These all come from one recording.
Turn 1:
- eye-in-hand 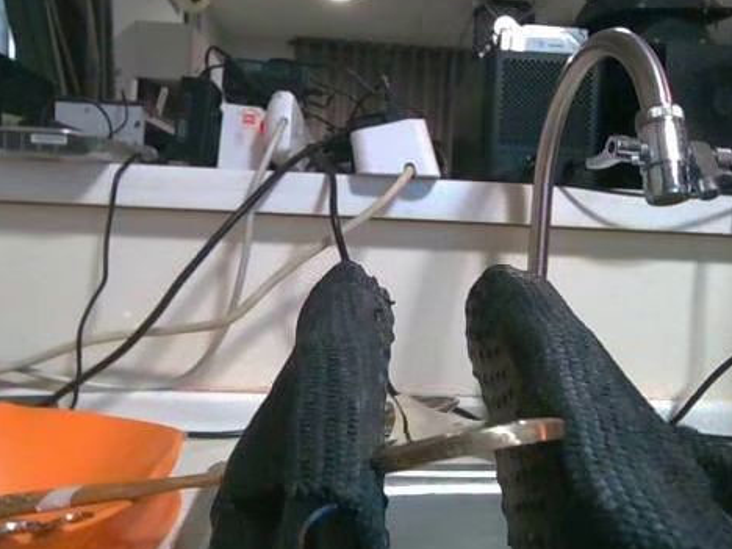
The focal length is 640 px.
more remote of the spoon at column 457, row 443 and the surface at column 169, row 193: The surface at column 169, row 193.
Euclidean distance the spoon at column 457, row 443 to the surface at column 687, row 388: 61.4 centimetres.
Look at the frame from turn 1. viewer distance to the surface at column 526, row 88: 66.5 centimetres.
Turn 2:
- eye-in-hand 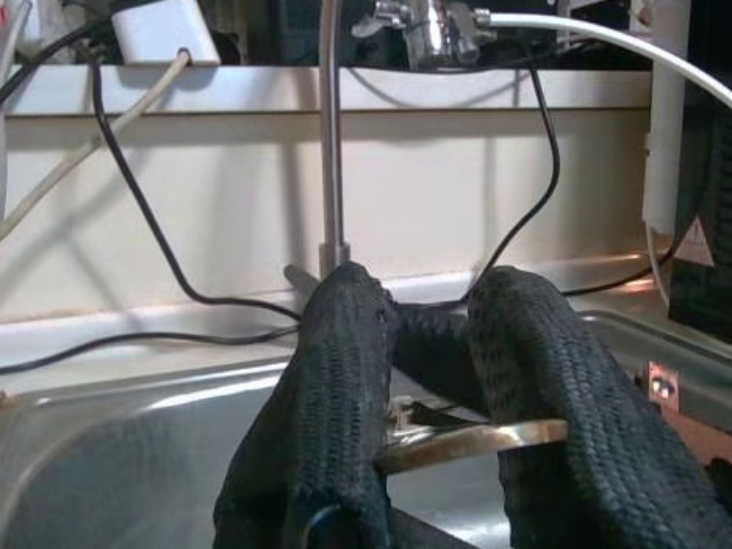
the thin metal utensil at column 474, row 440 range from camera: 6.4 centimetres.
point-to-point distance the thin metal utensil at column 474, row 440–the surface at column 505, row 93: 58.7 centimetres.
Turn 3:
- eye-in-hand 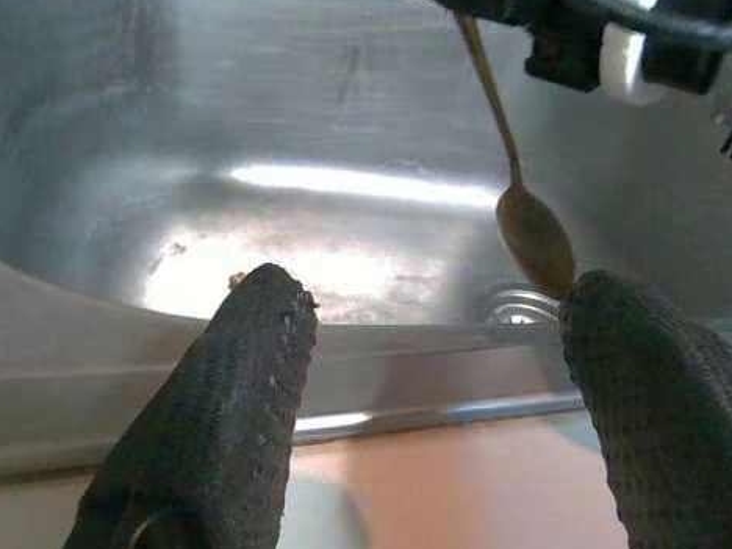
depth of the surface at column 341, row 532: 10.7 centimetres.
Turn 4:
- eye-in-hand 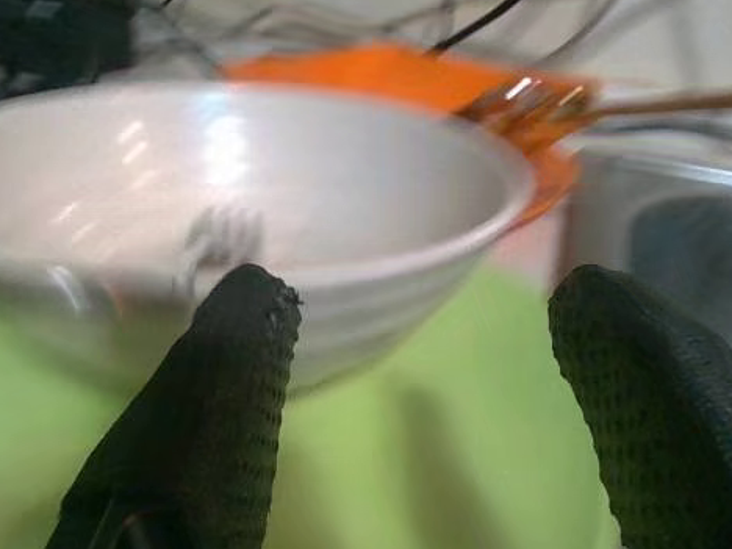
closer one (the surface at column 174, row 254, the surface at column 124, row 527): The surface at column 124, row 527.
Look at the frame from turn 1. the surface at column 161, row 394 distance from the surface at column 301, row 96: 31.1 centimetres.
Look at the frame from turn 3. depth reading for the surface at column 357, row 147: 49.9 centimetres.
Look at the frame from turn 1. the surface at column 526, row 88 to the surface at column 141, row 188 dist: 40.4 centimetres.
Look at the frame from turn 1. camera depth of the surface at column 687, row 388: 59.6 centimetres.
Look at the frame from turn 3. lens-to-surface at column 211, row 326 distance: 8.3 centimetres.
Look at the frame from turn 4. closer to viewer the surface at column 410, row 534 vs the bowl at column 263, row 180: The surface at column 410, row 534.
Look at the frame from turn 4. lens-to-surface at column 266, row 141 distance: 22.2 centimetres.
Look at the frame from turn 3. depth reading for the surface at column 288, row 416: 8.6 centimetres.
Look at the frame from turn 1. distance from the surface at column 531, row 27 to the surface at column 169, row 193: 43.6 centimetres.
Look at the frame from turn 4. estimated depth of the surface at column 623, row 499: 7.8 centimetres.
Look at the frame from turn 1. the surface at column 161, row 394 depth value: 58.3 centimetres.
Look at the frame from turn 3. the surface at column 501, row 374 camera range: 13.8 centimetres.
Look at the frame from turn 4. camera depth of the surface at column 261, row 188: 22.1 centimetres.
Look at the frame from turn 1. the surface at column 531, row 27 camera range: 69.4 centimetres.
